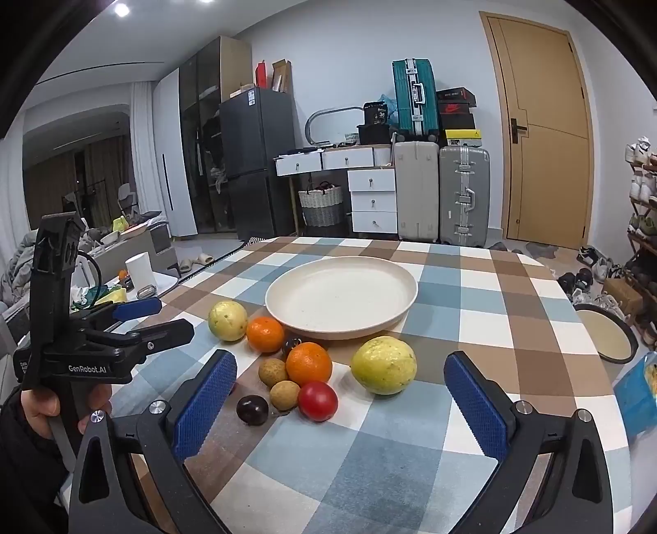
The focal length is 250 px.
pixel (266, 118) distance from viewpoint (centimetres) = 184.3
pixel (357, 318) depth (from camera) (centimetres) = 31.6
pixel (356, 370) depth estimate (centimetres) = 20.0
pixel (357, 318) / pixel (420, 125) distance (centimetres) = 175.2
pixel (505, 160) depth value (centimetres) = 162.8
